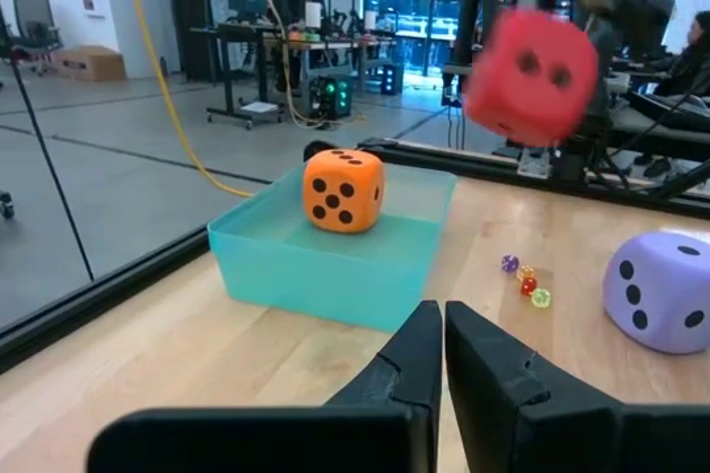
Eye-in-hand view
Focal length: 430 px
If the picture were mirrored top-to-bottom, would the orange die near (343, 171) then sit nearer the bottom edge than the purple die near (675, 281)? Yes
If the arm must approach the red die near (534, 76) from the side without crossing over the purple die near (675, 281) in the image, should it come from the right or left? Left
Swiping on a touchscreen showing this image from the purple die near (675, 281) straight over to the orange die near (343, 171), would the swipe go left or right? Left
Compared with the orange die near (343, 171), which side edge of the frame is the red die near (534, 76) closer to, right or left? Right
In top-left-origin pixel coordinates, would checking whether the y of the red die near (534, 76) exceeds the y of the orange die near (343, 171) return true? No
